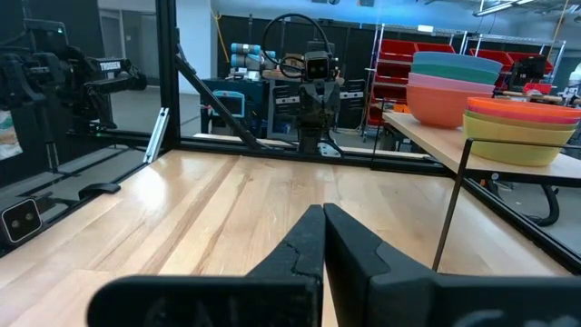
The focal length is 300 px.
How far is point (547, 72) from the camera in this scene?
358.4 centimetres

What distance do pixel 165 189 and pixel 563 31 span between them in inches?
206.28

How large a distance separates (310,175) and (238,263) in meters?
0.332

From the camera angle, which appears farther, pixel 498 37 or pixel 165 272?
pixel 498 37

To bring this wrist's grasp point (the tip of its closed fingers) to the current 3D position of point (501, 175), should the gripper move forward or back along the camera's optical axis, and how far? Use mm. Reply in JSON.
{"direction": "forward", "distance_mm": 202}

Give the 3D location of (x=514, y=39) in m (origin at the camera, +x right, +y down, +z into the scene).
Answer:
(2.987, -1.680, 3.895)

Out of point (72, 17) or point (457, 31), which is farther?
point (457, 31)

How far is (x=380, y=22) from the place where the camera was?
395.0 cm

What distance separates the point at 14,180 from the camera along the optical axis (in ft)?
7.159

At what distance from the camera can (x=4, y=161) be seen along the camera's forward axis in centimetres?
209.5

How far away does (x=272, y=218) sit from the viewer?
0.465 meters

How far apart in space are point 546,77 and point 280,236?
15.247 feet

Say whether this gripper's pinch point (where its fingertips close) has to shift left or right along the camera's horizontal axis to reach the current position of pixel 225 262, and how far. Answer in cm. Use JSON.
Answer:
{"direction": "left", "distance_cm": 9.0}

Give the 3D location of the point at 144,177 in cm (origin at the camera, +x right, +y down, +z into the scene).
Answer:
(-28.6, 2.4, 57.1)

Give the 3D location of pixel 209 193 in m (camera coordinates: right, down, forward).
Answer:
(-0.147, 0.052, 0.528)

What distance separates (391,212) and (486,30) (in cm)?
463.1

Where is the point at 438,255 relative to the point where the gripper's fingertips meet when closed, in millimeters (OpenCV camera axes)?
(164, 89, 236)

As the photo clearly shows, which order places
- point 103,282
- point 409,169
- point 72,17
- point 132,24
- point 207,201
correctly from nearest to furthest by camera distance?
point 103,282 → point 207,201 → point 409,169 → point 72,17 → point 132,24

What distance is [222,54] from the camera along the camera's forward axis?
11.853ft

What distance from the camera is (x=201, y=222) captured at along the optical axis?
0.434m

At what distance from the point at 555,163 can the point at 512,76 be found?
429.6 cm

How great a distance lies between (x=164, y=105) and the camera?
710 mm

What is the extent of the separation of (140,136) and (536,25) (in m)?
5.062

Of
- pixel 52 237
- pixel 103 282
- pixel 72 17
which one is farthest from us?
pixel 72 17

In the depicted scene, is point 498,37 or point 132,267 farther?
point 498,37

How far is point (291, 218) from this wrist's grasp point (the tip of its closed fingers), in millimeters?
367

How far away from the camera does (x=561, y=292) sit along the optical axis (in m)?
0.035
